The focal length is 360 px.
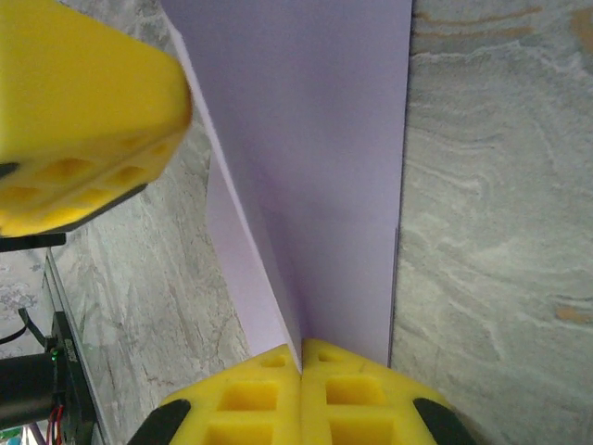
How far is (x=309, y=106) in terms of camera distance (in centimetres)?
11.1

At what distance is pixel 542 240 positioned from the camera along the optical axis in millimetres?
63

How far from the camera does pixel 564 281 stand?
6.0 cm

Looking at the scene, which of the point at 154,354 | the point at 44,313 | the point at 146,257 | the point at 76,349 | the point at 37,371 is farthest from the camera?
the point at 44,313

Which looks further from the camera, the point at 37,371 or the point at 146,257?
the point at 37,371

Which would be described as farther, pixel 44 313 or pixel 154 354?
pixel 44 313

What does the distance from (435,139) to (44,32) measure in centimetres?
8.0

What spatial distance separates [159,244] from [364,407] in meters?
0.168

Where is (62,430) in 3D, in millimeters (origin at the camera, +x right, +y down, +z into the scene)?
(-221, 195, 336)

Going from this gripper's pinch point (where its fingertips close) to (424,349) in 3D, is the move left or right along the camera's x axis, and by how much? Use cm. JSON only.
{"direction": "right", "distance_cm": 2.6}

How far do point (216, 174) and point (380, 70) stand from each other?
0.087 metres

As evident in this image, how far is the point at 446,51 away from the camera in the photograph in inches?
3.10

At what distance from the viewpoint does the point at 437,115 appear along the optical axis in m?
0.079

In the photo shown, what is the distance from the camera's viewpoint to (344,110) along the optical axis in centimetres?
10.1

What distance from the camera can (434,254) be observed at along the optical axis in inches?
3.06

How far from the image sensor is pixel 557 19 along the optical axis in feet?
0.207

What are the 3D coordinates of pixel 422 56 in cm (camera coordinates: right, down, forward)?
(2.9, -3.9, 8.3)

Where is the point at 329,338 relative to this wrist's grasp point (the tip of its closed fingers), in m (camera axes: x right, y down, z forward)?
(0.007, -0.005, 0.002)

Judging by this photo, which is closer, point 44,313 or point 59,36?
point 59,36

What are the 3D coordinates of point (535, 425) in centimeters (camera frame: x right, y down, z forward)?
(4.1, 3.5, 6.2)

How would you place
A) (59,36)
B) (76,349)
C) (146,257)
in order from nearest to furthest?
(59,36) → (146,257) → (76,349)

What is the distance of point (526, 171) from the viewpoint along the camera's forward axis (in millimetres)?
65

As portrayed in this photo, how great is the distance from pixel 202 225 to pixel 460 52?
123mm

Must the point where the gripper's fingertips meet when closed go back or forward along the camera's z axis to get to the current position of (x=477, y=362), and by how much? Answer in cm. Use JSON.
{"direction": "back", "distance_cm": 2.4}

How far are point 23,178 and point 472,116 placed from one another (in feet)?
0.299

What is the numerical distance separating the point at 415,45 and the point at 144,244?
0.193 meters

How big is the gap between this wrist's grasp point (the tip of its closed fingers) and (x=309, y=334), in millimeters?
8
